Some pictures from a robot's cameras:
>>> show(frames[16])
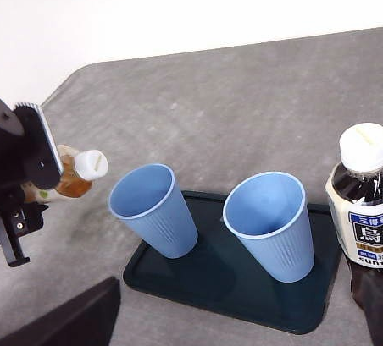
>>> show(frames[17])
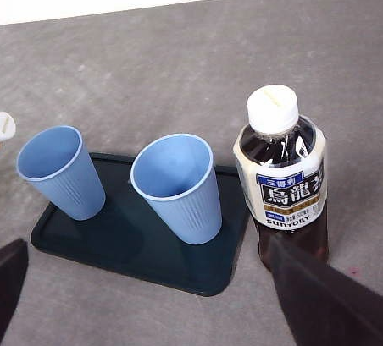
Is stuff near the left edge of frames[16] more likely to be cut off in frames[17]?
yes
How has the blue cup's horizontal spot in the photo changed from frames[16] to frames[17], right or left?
left
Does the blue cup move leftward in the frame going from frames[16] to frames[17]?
yes
